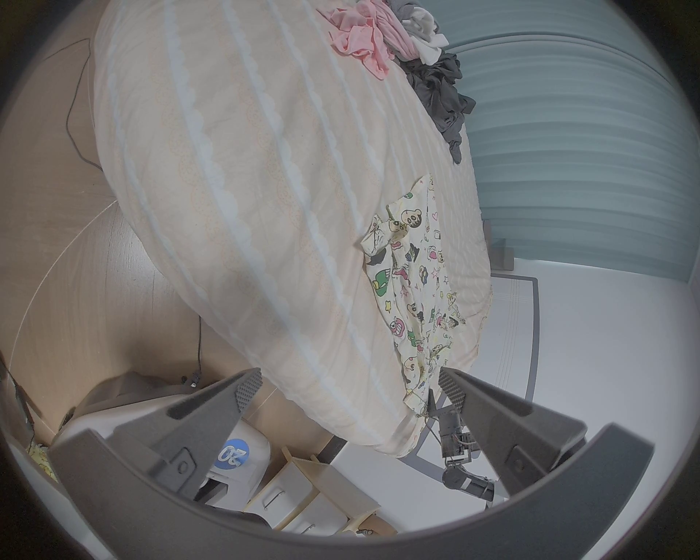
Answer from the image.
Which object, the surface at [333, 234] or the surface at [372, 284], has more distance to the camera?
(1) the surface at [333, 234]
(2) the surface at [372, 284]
2
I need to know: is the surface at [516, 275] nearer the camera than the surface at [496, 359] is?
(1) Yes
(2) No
2
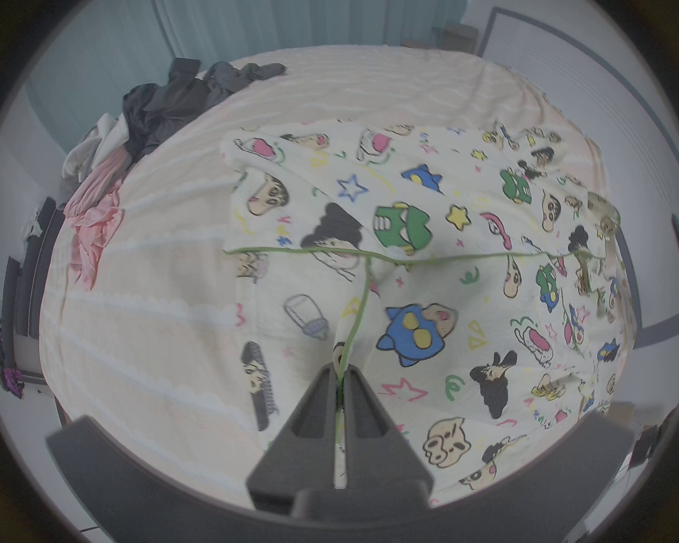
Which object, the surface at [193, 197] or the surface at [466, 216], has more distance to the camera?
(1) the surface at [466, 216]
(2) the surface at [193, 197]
2
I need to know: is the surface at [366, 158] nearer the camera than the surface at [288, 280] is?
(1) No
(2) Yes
1
